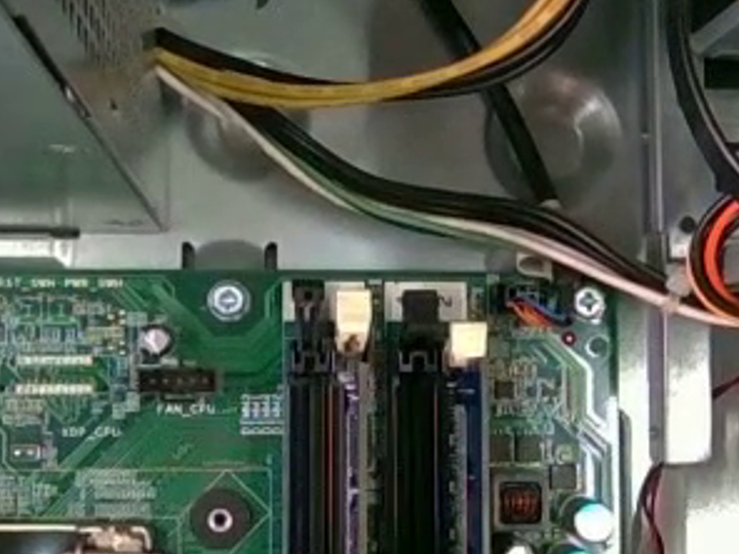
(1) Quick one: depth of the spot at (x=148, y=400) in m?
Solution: about 0.193 meters
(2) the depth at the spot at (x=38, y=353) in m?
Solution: about 0.192 meters
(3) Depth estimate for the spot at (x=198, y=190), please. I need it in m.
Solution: about 0.209 meters
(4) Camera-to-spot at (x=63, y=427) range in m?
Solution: about 0.191 meters
